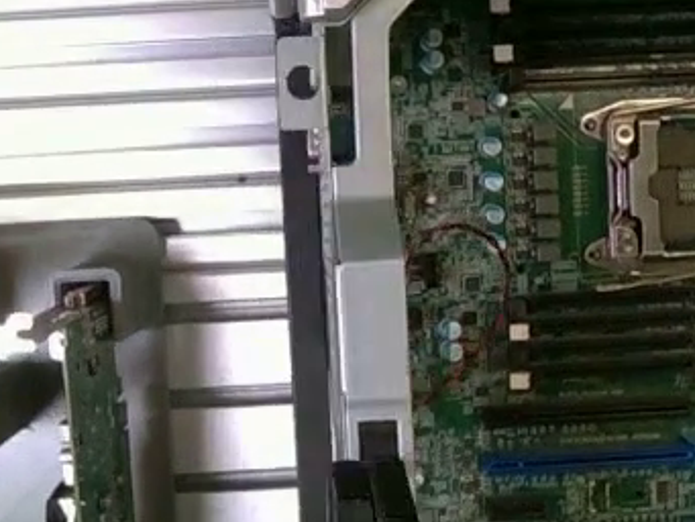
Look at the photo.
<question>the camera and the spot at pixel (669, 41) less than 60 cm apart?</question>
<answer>Yes.</answer>
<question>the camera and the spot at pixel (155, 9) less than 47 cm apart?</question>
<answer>Yes.</answer>
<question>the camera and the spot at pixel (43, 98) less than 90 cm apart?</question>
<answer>Yes.</answer>
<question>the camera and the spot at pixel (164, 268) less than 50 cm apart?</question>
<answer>Yes.</answer>
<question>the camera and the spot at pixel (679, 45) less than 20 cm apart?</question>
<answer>No.</answer>
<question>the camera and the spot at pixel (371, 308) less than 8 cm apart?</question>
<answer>No.</answer>
